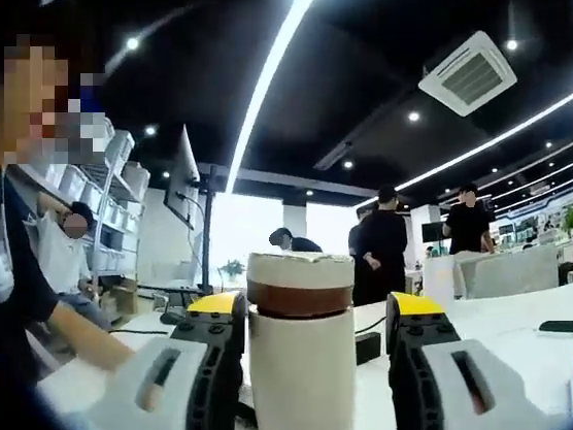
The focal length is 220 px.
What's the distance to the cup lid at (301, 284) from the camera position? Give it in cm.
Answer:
Somewhere near 10 centimeters.
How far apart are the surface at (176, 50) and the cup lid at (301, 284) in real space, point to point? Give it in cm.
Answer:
Around 257 centimeters.
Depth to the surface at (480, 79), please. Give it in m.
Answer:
It's roughly 1.20 meters from the lens.
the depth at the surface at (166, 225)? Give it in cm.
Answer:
About 381 centimeters from the camera.
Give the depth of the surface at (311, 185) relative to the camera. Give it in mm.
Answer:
Depth: 4358 millimeters.
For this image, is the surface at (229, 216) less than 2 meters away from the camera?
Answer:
Nope
